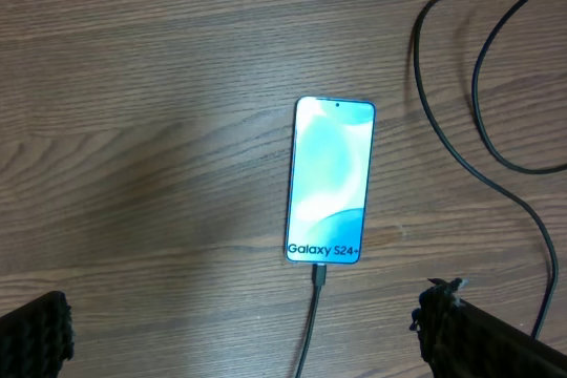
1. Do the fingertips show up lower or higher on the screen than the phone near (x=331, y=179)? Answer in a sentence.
In the photo, the fingertips appear lower than the phone near (x=331, y=179).
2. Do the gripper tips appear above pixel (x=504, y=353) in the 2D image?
Yes.
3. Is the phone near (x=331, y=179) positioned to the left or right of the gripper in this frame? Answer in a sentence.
The phone near (x=331, y=179) lies to the gripper's right.
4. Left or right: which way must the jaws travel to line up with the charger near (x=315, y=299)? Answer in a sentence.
Horizontally, the charger near (x=315, y=299) is offset from the gripper to the right.
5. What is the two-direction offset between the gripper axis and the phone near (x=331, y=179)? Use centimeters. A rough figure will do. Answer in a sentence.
To line the gripper up with the phone near (x=331, y=179) in its own frame, it should move 9 cm right and 6 cm down.
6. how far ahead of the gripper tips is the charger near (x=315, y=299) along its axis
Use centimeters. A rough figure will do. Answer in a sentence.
Only counting the approach direction, the charger near (x=315, y=299) is forward of the fingertip plane by 19 cm.
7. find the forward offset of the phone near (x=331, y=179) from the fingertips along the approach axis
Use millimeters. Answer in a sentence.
Projected onto the approach axis, the distance from the fingertips to the phone near (x=331, y=179) comes to 227 mm.
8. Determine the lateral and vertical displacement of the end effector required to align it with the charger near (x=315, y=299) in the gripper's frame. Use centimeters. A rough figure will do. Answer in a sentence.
In the gripper's frame, pointing the fingers straight at the charger near (x=315, y=299) calls for a shift of 8 cm right and 18 cm down.
